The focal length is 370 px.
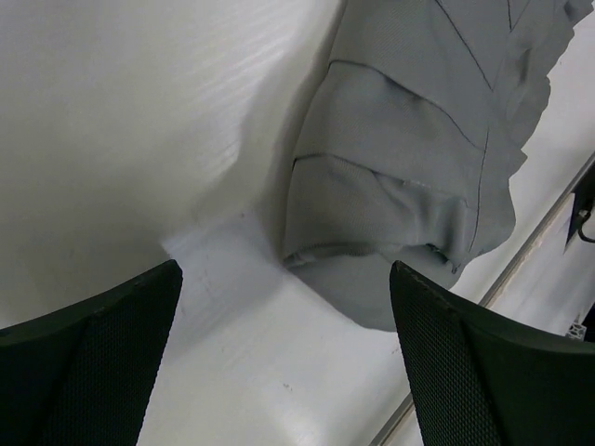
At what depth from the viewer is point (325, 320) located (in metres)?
0.234

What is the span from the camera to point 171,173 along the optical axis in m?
0.142

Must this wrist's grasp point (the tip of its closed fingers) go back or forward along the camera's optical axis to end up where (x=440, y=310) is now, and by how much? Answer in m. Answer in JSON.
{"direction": "back", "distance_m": 0.055}

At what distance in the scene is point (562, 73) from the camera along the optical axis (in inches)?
13.69

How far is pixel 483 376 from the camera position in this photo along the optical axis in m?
0.072

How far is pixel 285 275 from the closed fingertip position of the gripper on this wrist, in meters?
0.050

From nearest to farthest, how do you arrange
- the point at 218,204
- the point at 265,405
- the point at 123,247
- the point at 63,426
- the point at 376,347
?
the point at 63,426
the point at 123,247
the point at 218,204
the point at 265,405
the point at 376,347

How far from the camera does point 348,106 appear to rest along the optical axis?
147 millimetres

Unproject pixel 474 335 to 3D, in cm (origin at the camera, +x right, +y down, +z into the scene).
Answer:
(3.7, 2.3, 7.7)

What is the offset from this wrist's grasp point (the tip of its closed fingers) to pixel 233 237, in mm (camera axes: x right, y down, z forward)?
(-23, -12, 20)

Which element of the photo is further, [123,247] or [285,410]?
[285,410]

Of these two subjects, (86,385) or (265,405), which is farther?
(265,405)

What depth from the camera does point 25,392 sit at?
0.065 meters

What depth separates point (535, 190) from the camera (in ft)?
1.322

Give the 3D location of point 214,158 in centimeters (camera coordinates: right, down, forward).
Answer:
(-3.4, -2.8, 15.1)

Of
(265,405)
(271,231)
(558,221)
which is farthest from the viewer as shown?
(558,221)

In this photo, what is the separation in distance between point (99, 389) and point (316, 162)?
103mm

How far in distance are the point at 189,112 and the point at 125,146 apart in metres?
0.027

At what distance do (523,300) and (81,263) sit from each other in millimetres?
538

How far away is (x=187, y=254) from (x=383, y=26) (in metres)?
0.128

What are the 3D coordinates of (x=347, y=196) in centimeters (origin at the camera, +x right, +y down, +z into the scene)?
(2.0, -1.2, 15.0)

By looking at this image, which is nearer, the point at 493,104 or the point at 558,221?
the point at 493,104

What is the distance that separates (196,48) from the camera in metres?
0.133

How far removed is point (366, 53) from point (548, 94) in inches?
8.73

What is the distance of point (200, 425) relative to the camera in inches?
7.63

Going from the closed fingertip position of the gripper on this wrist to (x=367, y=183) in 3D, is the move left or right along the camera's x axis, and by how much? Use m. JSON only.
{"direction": "right", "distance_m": 0.036}

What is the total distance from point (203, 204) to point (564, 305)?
79.0 cm
